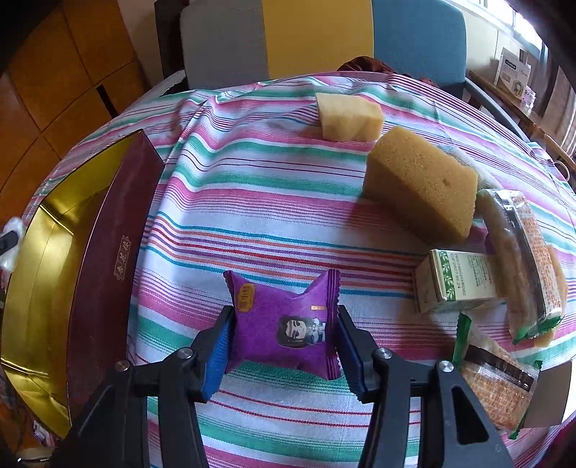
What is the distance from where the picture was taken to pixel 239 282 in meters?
0.11

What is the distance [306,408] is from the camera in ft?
0.32

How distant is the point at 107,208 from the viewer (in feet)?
0.39

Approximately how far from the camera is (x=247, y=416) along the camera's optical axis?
95 millimetres

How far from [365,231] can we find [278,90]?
250 mm

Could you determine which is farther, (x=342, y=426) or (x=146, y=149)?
(x=146, y=149)

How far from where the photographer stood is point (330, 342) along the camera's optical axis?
0.310ft

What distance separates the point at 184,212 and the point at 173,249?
3.7 cm

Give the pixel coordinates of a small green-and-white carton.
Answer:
(457, 281)

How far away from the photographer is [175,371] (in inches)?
2.41

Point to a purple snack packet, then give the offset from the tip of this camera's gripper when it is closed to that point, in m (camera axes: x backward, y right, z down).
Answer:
[284, 324], offset (0.036, 0.000, -0.005)

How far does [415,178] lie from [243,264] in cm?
12.2

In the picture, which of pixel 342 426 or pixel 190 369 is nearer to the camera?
pixel 190 369

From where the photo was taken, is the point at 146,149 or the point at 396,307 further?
the point at 146,149

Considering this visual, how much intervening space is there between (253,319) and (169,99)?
468mm

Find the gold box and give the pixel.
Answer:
(40,266)

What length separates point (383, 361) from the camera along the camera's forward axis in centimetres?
6.6

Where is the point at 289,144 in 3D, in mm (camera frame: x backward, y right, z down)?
(-200, 6, -105)

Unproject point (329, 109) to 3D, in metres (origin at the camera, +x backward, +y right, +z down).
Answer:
(-0.171, 0.042, -0.131)

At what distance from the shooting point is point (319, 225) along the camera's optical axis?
0.15m

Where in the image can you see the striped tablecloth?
(252,187)
